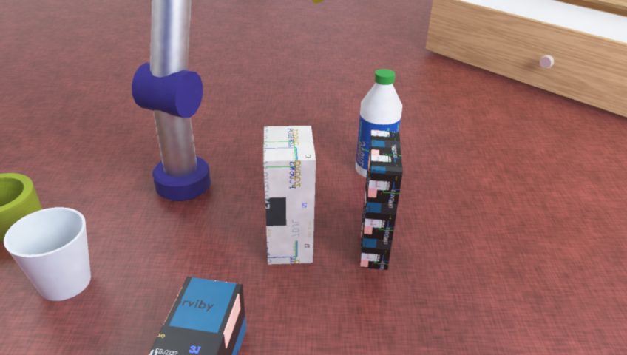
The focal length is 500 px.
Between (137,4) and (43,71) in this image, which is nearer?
(43,71)

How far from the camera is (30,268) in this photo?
562 millimetres

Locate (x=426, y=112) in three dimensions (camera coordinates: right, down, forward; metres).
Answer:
(0.233, -0.135, 1.031)

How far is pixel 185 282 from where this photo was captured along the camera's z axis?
53.6cm

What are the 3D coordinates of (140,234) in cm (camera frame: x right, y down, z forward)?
(-24.6, 8.1, 70.8)

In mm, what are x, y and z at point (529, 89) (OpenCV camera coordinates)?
(490, -199, 1130)

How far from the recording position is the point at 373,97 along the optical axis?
0.764m

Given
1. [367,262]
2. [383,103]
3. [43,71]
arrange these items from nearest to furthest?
[367,262]
[383,103]
[43,71]

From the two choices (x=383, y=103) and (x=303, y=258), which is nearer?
(x=303, y=258)

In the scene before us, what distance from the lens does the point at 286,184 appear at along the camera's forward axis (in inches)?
23.26

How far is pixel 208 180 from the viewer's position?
79.1cm

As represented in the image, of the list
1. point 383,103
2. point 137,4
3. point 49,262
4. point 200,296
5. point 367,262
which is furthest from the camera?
point 137,4

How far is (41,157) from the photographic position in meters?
0.863

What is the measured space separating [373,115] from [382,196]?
211 millimetres

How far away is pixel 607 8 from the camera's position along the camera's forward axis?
55.53 inches

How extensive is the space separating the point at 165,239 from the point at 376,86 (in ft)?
1.261

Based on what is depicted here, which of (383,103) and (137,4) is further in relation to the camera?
(137,4)

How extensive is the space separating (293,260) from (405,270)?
14.9cm

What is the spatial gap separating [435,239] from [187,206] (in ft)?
1.222

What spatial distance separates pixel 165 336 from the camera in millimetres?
480

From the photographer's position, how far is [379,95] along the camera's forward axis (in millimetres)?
759

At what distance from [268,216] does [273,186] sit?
0.047 metres

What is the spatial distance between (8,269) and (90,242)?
0.334ft
